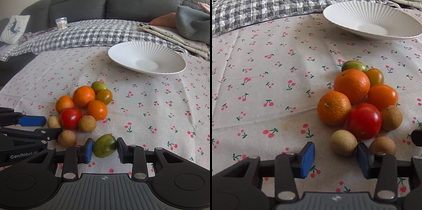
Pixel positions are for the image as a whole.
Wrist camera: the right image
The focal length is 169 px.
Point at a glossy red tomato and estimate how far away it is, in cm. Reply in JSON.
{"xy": [364, 121], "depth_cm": 16.4}
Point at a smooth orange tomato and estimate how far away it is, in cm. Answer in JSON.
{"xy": [382, 97], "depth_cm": 19.2}
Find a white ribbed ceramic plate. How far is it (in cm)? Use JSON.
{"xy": [338, 13], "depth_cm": 34.6}
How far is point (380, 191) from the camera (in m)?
0.063
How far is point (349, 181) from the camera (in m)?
0.150
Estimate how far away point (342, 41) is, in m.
0.317
